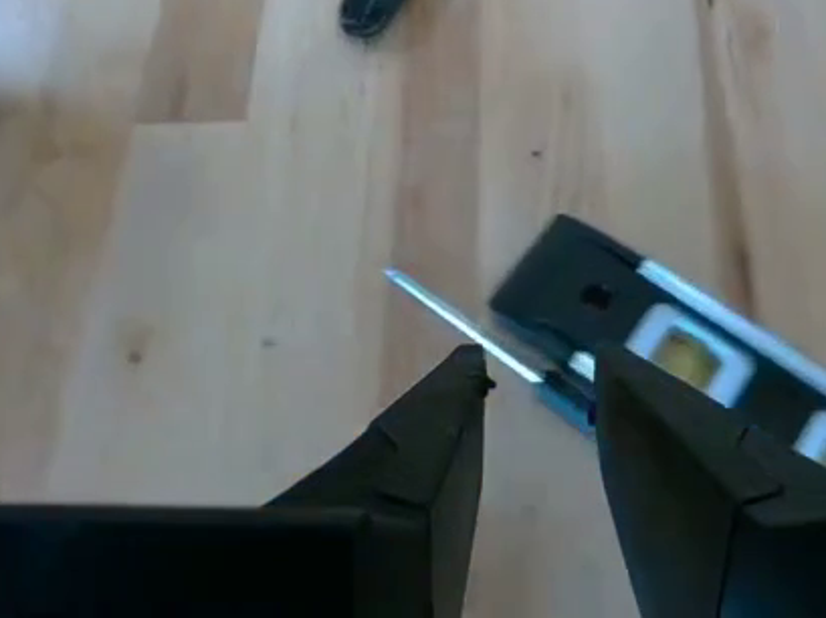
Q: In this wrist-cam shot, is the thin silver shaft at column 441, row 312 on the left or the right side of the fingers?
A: Left
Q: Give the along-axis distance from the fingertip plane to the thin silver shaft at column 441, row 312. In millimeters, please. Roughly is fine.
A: About 94 millimetres
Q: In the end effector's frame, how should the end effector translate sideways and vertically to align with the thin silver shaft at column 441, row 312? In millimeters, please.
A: 25 millimetres to the left / 31 millimetres down
